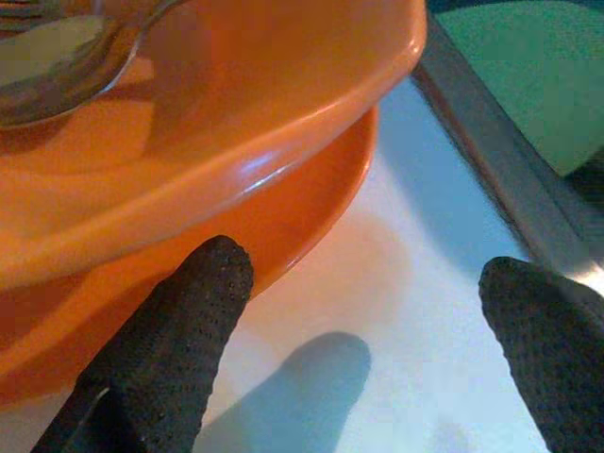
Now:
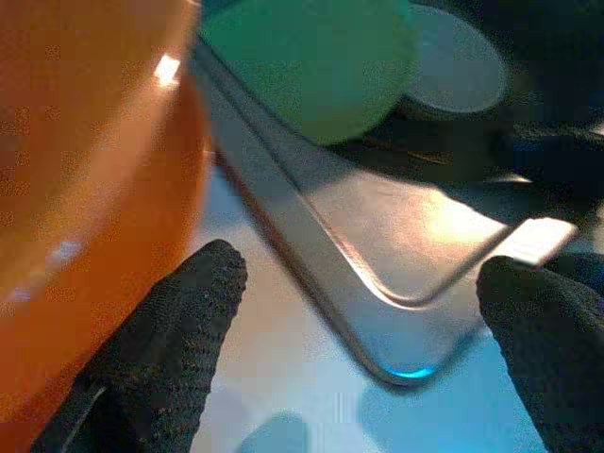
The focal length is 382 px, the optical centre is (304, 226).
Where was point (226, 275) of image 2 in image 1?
on the gripper
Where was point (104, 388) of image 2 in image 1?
on the gripper
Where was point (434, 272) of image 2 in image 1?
out of view
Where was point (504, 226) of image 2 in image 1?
out of view
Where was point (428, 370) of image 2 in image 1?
out of view
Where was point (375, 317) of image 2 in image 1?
out of view
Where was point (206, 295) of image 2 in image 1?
on the gripper
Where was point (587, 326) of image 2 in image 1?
on the gripper
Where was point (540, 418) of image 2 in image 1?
on the gripper
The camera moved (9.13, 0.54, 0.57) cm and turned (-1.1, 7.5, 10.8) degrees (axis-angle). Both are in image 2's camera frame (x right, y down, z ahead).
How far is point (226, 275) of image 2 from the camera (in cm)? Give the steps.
Match in image 1: it moves with the camera, so can't triangulate
Depth ≈ 8.8 cm
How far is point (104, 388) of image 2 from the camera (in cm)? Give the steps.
Match in image 1: it moves with the camera, so can't triangulate
Depth ≈ 5.5 cm
